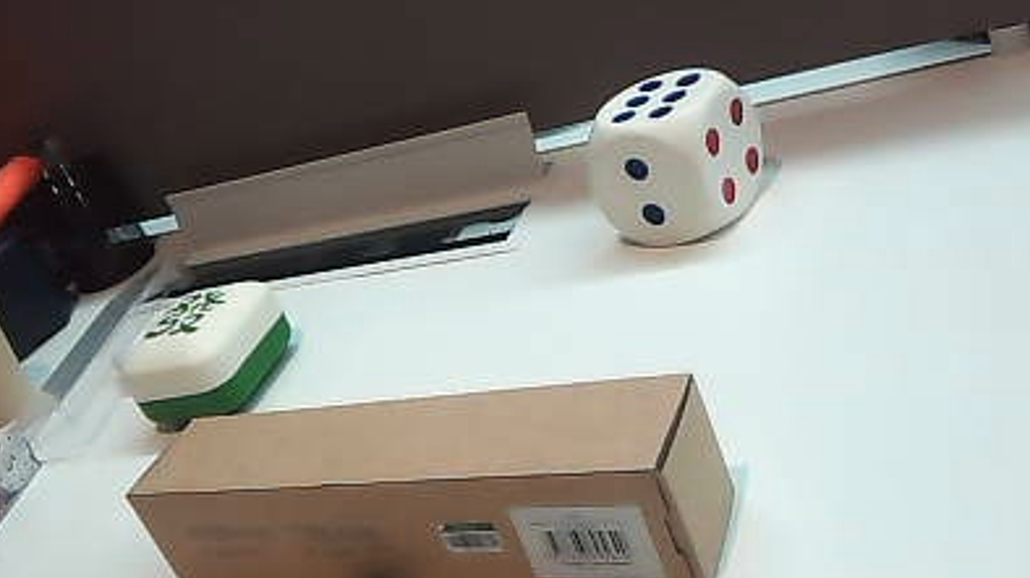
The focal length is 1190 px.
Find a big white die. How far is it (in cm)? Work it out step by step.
Pixel: (678, 155)
Opposite edges: (590, 187), (761, 130)
Size in pixels = sqrt((761 - 590)^2 + (187 - 130)^2) = 180 px
True size: about 11.0 cm
Distance from the camera = focal length * true size / size in pixels = 1190 * 11.0 / 180 = 72.7 cm
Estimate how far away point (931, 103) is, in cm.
75.1
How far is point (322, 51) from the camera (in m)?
0.94
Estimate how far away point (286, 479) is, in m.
0.56
